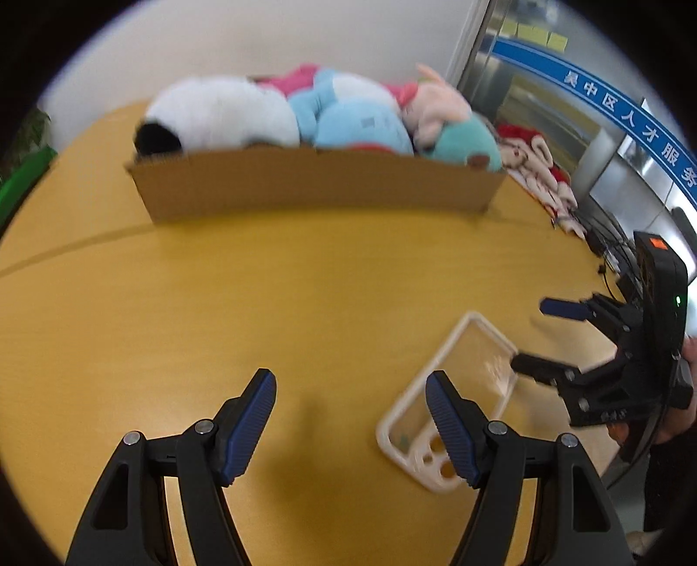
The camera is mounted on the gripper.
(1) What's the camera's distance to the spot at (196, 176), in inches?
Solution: 7.2 in
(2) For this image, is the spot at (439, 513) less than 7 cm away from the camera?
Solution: nope
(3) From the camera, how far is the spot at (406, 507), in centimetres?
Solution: 13.4 cm
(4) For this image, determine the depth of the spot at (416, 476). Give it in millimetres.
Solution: 143 mm
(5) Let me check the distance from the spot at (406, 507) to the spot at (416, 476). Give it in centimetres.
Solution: 2.4 cm
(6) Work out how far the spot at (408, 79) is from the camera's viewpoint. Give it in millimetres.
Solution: 747 mm
